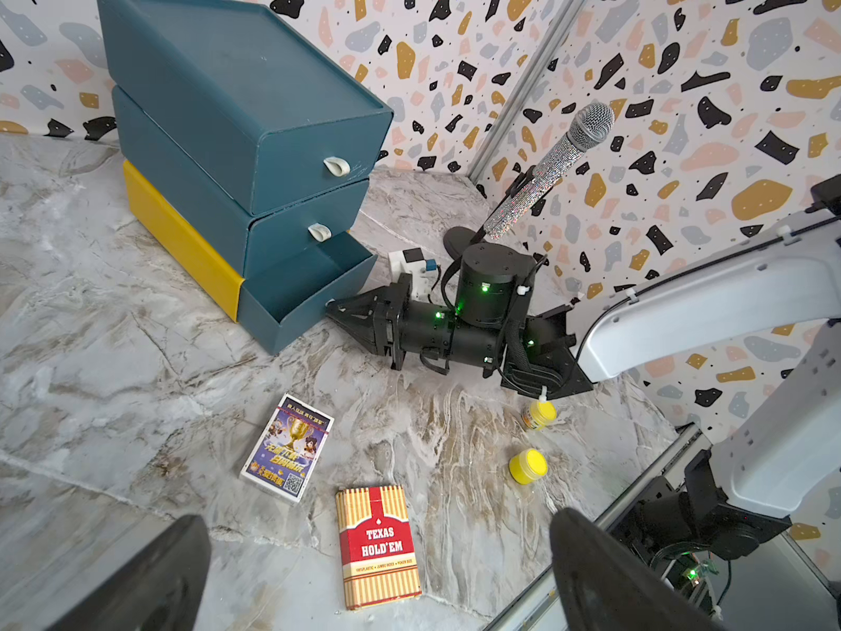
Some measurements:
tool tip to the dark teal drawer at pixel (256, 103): 29.3 centimeters.
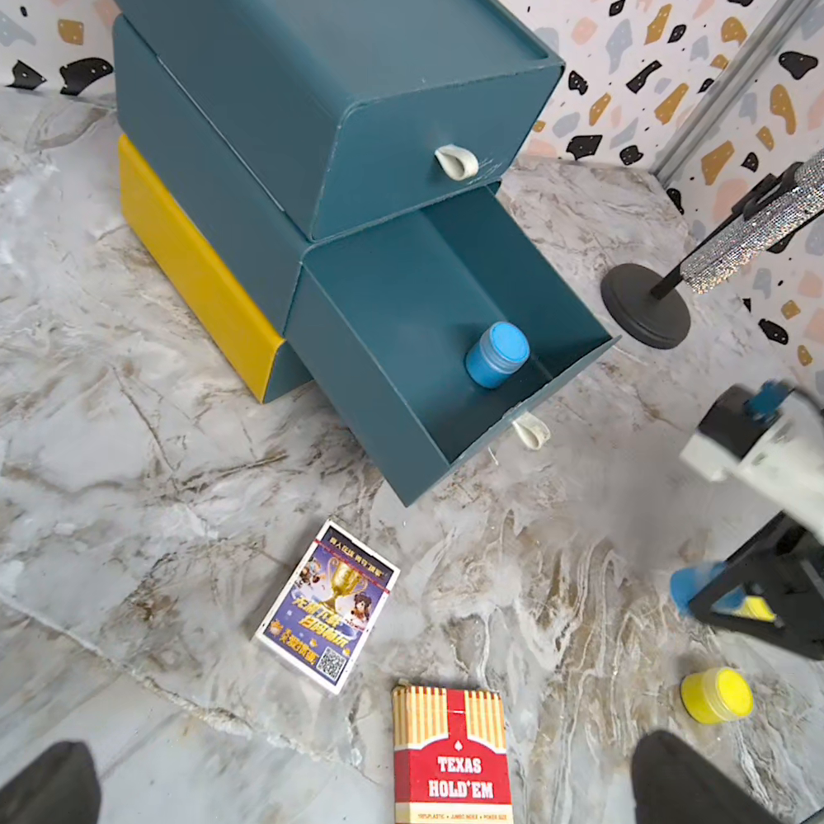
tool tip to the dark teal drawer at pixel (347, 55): 27.0 centimeters.
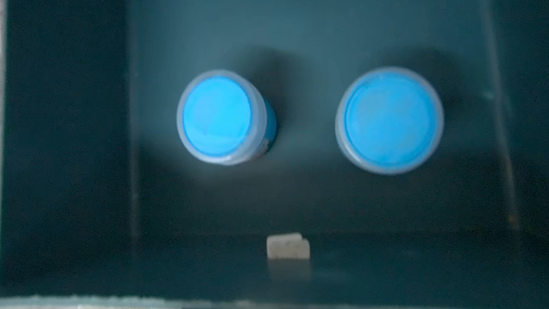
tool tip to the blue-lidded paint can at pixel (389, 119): 6.8 centimeters.
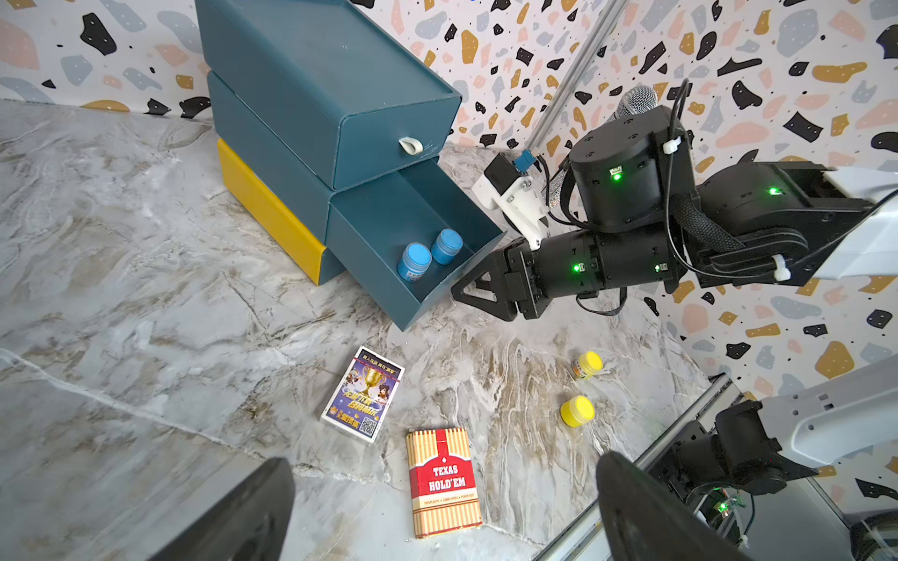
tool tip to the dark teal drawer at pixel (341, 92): 28.4 centimeters.
